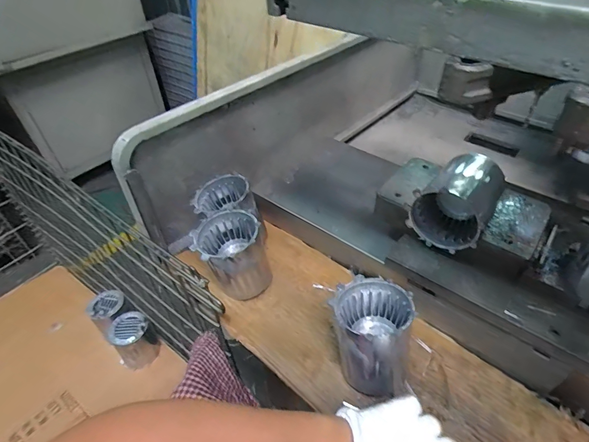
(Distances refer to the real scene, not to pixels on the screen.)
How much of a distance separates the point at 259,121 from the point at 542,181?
706 millimetres

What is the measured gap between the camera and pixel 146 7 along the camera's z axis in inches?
73.67

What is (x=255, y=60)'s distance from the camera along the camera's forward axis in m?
1.604

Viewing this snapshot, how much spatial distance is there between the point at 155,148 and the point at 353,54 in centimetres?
55.7

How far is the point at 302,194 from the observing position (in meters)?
0.688

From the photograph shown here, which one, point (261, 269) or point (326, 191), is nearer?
point (261, 269)

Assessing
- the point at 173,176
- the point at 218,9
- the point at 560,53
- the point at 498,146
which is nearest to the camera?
the point at 560,53

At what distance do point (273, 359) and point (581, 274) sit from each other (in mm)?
396

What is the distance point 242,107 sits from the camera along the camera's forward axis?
2.148 feet

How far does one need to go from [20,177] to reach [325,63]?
0.779 metres

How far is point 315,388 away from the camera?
47.2 cm

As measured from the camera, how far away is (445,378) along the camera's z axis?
473 millimetres

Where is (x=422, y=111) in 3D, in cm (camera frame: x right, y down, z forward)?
(41.7, -35.8, 117.3)

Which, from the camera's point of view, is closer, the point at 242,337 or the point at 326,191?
the point at 242,337

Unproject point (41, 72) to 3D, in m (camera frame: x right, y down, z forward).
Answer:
(-1.053, -0.619, 1.547)

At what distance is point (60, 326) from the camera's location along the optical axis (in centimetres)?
105.5

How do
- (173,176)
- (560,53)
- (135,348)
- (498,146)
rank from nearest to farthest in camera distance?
(560,53) < (173,176) < (135,348) < (498,146)

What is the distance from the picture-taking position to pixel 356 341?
411mm

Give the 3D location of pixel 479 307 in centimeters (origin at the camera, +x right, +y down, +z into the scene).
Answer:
(23.5, 10.9, 45.2)

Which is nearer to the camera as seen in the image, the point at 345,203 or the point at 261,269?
the point at 261,269

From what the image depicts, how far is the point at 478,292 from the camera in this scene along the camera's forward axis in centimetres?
46.0

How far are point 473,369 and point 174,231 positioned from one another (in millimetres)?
537

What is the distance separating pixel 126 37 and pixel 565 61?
2.067 metres
